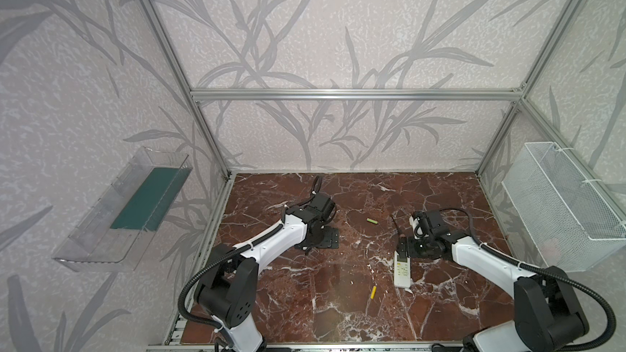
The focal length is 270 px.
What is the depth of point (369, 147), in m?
1.200
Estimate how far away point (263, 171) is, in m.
1.281
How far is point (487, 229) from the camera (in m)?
1.053
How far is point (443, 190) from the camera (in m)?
1.188
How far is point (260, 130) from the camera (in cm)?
111.4
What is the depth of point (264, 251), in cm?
51.8
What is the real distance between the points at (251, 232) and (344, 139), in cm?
54.8
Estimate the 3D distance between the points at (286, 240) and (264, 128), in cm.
67.7
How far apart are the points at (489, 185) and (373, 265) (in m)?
0.705
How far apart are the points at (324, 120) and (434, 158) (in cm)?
55.0
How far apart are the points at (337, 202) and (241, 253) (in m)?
0.675
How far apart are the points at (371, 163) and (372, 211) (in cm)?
26.8
